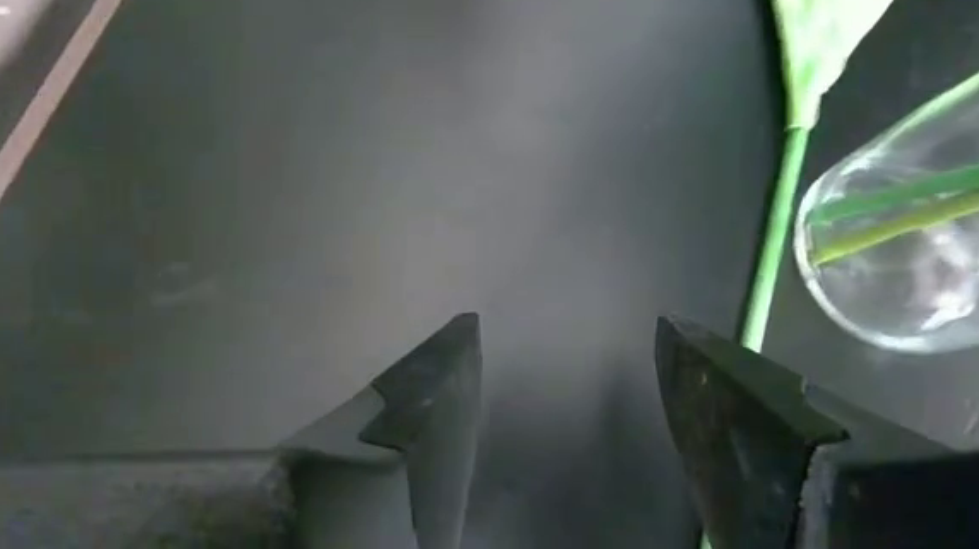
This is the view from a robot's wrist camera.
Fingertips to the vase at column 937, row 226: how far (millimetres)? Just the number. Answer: 85
